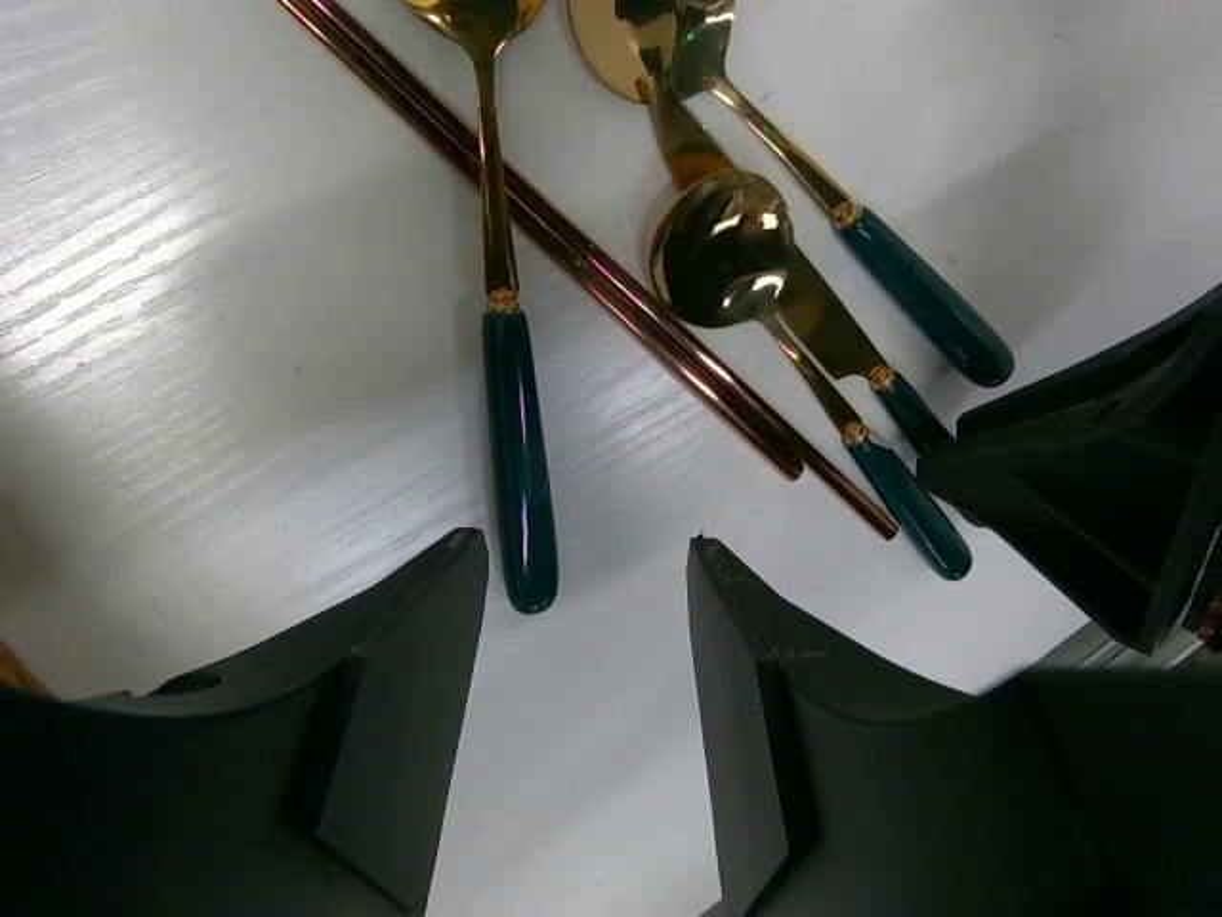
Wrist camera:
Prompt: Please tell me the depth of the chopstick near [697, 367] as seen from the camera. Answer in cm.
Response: ~21.2 centimetres

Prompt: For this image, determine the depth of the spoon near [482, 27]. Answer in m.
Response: ~0.157 metres

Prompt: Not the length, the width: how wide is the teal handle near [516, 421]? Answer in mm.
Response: ~13 millimetres

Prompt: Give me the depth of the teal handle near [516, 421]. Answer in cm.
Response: ~18.6 centimetres

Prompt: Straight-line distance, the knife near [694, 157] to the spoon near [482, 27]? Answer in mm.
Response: ~60 millimetres

